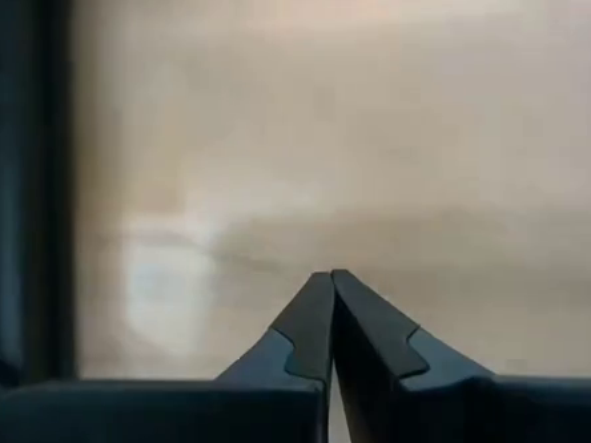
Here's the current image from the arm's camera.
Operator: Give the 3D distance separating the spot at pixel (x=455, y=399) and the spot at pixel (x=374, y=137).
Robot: 75 mm.
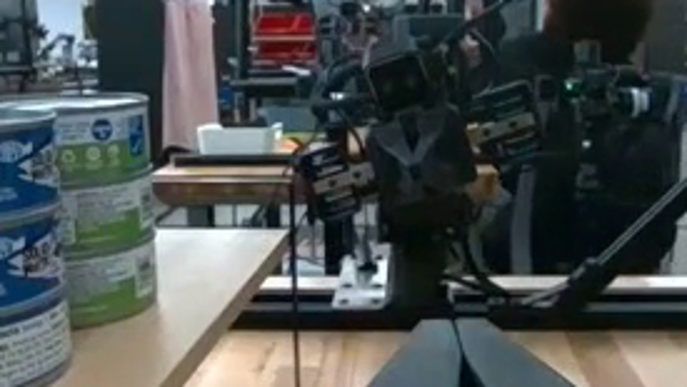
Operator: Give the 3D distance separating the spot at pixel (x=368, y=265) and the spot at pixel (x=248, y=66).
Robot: 3147 mm.
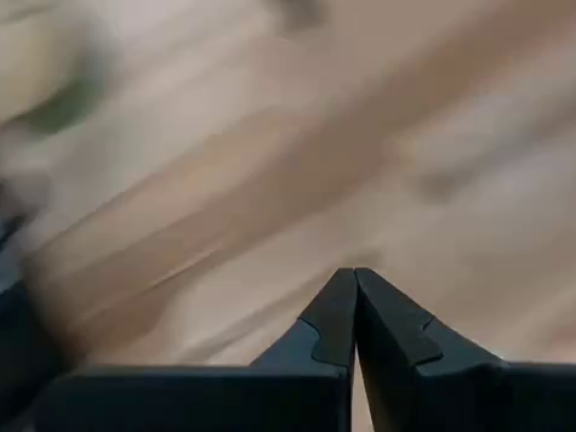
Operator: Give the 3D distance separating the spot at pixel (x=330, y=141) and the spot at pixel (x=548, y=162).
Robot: 121 mm.
